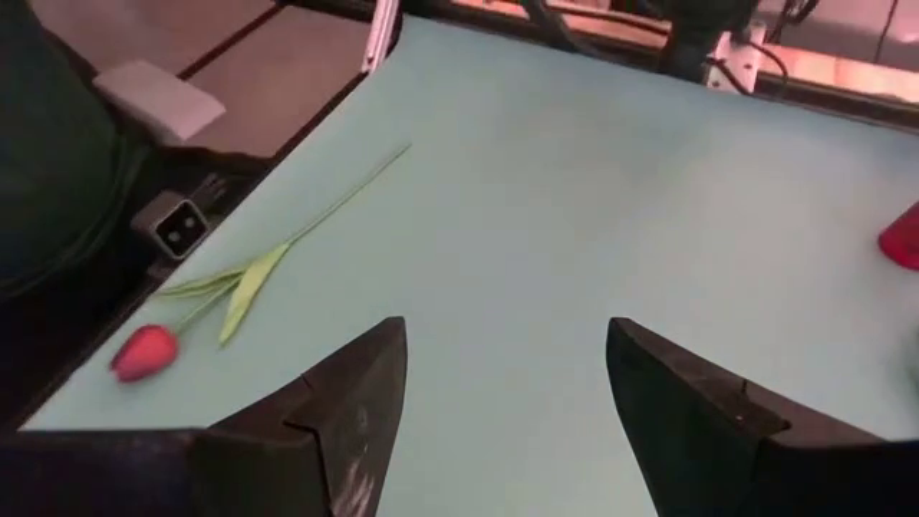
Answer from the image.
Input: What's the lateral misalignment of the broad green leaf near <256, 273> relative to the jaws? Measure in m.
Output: It comes to 0.199 m left.
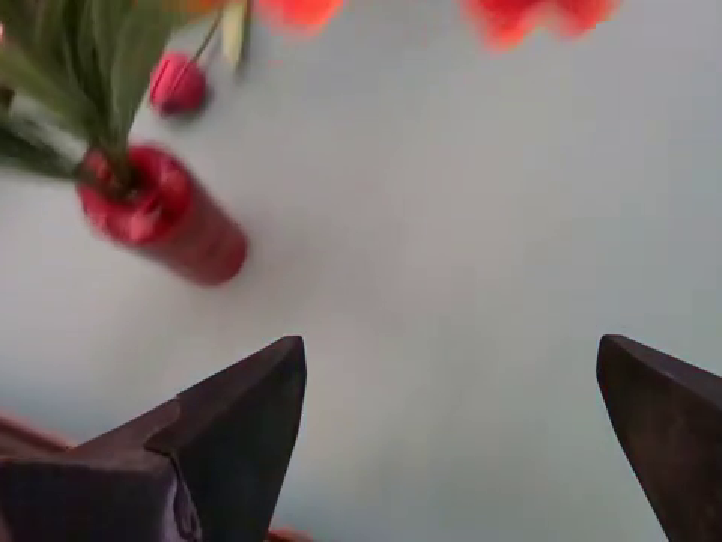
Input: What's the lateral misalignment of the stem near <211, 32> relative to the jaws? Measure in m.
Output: It comes to 0.159 m left.
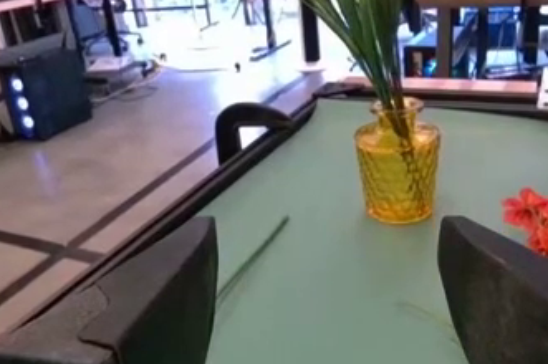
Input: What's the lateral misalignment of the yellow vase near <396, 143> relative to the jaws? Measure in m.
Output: It comes to 0.087 m right.
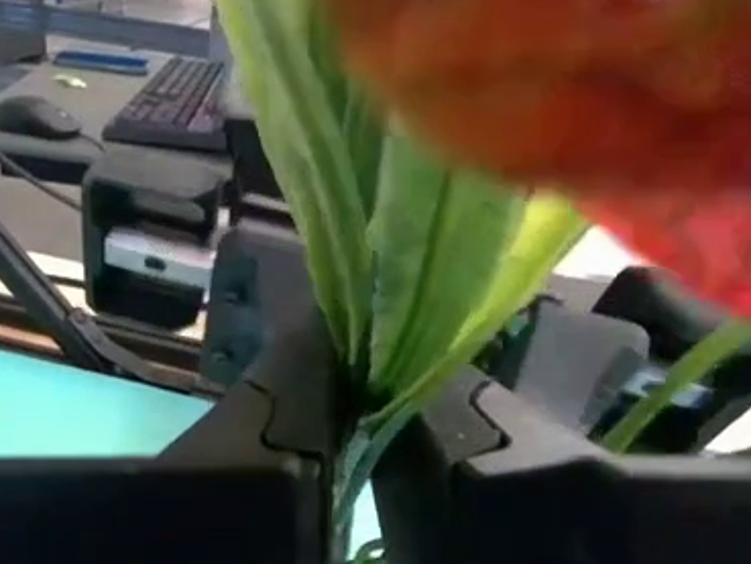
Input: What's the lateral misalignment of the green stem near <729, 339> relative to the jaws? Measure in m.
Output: It comes to 0.098 m right.
